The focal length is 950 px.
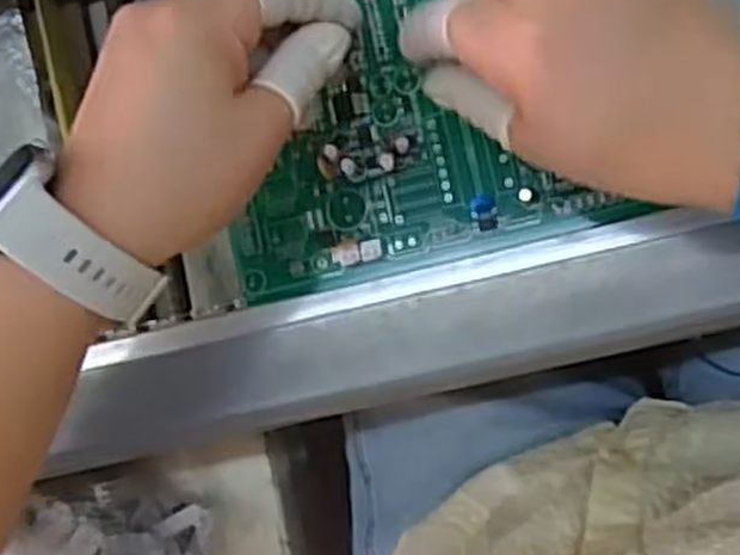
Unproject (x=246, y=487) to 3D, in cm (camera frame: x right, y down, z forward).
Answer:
(-7.6, 13.4, 62.3)

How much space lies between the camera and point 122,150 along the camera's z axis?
0.286 meters

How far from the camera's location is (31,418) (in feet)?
1.040

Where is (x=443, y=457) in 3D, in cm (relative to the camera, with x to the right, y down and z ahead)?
(4.3, 10.0, 52.9)

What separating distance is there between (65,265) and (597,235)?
0.618ft

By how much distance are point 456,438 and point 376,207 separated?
0.191m

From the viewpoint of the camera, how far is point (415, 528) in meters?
0.516

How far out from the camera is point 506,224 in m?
0.370

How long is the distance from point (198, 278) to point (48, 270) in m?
0.206

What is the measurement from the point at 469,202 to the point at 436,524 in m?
0.206

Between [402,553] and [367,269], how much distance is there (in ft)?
0.669

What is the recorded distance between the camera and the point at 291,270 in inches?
15.38

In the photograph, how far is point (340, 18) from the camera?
0.330 m

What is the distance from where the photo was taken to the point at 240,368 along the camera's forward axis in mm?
386

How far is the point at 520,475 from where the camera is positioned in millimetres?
476

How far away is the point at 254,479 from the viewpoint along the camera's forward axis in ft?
2.047

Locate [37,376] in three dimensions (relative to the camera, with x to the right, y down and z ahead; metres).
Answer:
(-0.104, 0.031, 0.313)

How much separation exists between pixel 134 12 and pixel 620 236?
0.188m
